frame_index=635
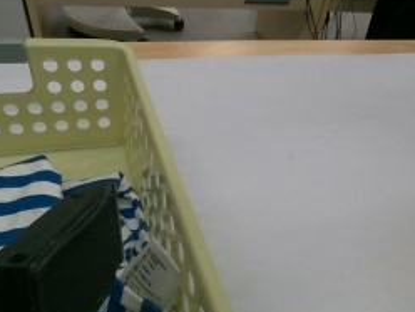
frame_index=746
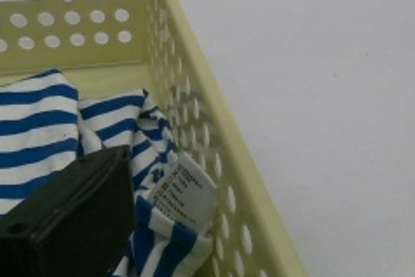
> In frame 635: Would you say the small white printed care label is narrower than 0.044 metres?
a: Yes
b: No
a
